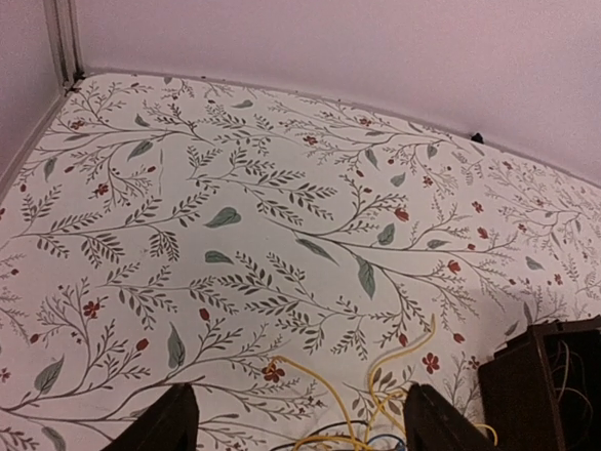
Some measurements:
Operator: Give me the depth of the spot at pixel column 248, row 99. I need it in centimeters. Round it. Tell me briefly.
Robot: About 40 centimetres.
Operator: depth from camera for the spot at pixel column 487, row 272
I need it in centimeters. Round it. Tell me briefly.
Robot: The depth is 33 centimetres.
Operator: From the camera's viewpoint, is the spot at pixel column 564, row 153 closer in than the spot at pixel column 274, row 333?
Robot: Nope
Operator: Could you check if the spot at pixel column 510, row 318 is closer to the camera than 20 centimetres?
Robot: Nope
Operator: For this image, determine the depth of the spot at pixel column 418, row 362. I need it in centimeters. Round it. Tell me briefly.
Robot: It's about 25 centimetres away.
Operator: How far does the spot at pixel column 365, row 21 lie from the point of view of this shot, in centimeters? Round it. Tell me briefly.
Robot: 37 centimetres, roughly.
